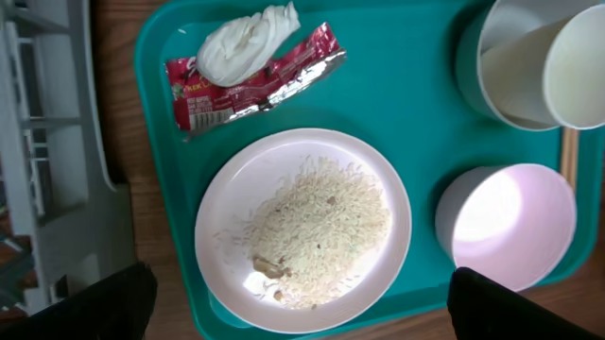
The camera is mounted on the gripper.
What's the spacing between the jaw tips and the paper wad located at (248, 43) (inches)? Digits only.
7.0
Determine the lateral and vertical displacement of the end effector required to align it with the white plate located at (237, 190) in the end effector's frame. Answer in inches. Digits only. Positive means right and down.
[-2.1, 2.1]
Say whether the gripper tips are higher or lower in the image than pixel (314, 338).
higher
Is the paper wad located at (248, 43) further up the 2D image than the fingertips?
yes
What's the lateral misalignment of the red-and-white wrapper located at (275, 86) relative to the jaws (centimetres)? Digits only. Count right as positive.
-2.0
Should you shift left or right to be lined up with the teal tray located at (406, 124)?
right
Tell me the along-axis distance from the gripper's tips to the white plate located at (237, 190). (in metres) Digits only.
0.147
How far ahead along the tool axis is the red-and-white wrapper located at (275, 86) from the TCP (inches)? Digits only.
6.4
